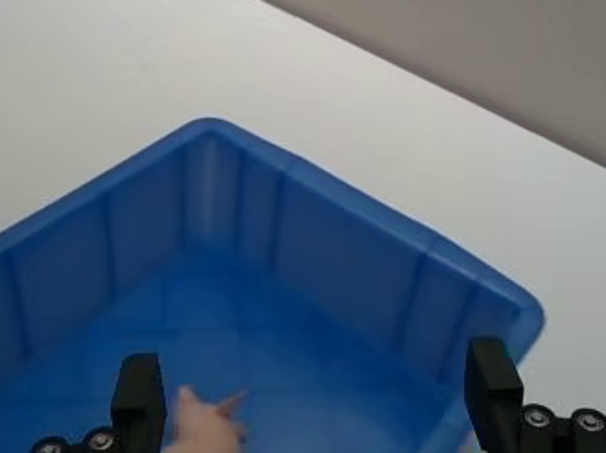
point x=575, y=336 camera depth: 369 mm
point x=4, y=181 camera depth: 405 mm
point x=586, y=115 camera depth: 475 mm
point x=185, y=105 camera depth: 474 mm
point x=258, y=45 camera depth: 538 mm
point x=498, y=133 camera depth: 491 mm
